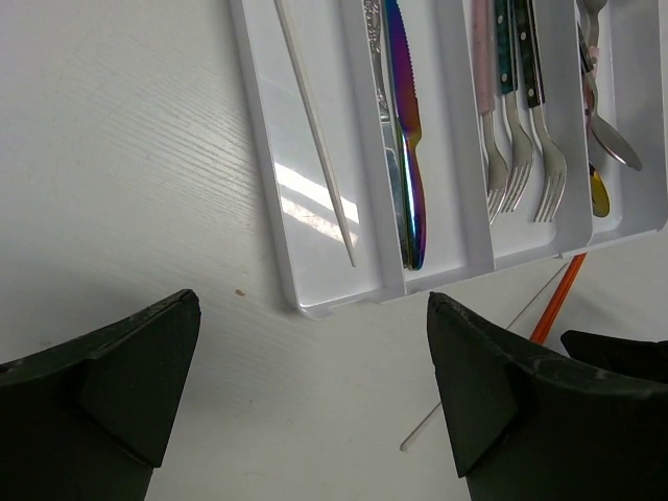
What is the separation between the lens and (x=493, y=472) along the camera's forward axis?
90 mm

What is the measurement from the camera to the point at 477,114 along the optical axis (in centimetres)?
31.6

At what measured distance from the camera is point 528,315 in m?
0.377

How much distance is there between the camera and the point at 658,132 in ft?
1.204

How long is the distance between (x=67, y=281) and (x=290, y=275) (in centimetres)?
13.8

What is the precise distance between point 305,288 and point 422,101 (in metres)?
0.172

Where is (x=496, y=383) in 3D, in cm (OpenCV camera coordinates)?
(3.7, 2.8, 8.8)

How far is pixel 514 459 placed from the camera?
8.0 centimetres

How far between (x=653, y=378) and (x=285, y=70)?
34.1 centimetres

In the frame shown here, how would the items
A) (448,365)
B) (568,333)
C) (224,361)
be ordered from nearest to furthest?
(448,365) < (224,361) < (568,333)

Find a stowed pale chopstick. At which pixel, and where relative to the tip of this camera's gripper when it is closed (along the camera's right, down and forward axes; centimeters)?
(321, 156), offset (0.2, -8.8, 14.7)

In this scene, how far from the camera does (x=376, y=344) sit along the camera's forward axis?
325 mm

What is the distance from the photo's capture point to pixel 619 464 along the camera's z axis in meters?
0.056

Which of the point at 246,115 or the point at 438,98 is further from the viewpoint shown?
the point at 438,98

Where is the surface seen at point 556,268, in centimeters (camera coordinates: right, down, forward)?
(21.9, 1.3, 38.6)

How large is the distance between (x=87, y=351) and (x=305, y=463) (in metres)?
0.266

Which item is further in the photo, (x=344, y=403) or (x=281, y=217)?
(x=344, y=403)

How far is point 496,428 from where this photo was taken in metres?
0.088
